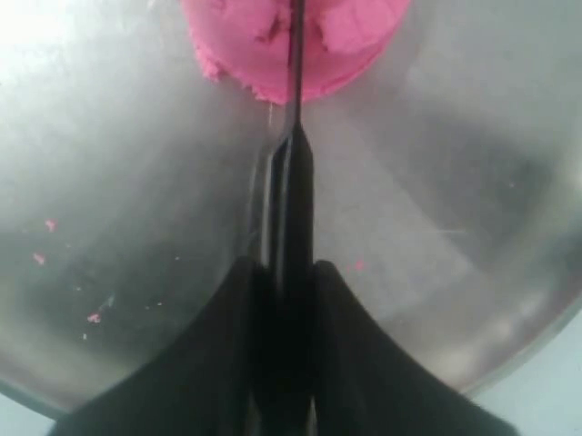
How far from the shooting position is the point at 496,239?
0.490 ft

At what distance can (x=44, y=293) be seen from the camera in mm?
133

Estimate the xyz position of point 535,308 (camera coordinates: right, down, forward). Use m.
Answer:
(0.081, 0.037, 0.150)

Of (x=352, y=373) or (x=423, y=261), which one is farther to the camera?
(x=423, y=261)

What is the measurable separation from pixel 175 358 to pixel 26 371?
0.294 feet

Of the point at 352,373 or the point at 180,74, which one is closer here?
the point at 352,373

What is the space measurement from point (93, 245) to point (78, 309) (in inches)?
0.75

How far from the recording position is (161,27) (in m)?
0.14

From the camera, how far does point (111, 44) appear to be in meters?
0.14

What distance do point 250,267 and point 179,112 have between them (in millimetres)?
60

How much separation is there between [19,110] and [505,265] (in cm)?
15.9

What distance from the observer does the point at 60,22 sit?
0.14 meters

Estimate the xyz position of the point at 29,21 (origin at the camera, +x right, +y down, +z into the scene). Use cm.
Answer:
(-7.7, -5.2, 13.4)

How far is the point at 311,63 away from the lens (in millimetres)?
122

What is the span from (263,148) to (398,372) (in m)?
0.09

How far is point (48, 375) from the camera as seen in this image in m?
0.13

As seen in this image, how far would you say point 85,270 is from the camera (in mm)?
134

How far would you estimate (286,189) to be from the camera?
0.11 m

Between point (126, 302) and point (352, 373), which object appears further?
point (126, 302)

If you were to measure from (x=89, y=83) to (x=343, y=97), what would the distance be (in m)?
0.08

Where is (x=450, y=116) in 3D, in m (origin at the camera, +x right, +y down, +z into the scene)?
(0.053, -0.026, 0.149)
